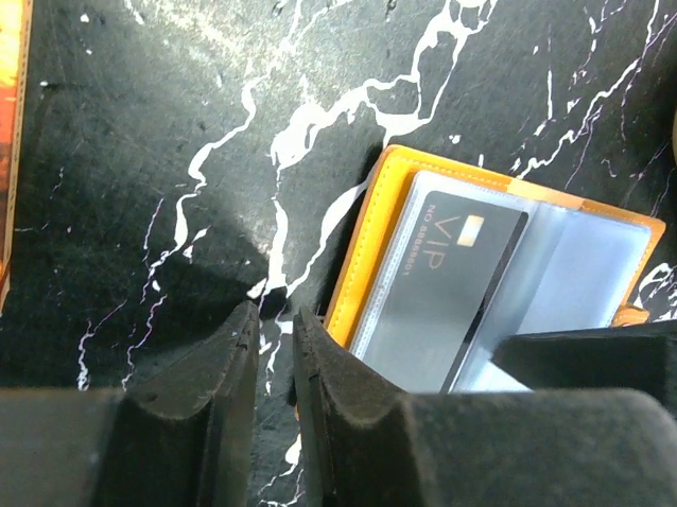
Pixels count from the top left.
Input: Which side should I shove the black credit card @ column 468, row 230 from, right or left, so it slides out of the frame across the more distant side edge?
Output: Right
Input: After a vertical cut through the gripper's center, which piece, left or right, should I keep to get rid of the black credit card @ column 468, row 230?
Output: Left
